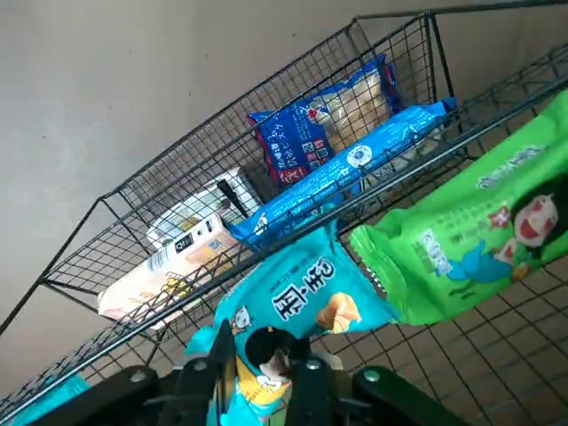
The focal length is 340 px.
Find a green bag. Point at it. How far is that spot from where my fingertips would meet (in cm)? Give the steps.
Where the fingertips would meet: at (266, 334), depth ≈ 15.6 cm
Green bag: at (479, 231), depth ≈ 12.7 cm
Ahead = object depth - fingertip depth = 12.7 - 15.6 = -2.9 cm
Right of the fingertips ≈ 8.1 cm
Down from the fingertips ≈ -4.8 cm
Straight-line distance = √(ahead² + right² + down²) = √((-2.9)² + 8.1² + (-4.8)²) = 9.9 cm
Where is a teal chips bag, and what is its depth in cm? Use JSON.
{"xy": [302, 294], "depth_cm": 13.3}
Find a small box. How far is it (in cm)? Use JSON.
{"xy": [169, 267], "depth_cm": 32.7}
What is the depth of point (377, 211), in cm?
34.4
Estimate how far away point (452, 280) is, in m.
0.139
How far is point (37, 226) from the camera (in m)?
0.530
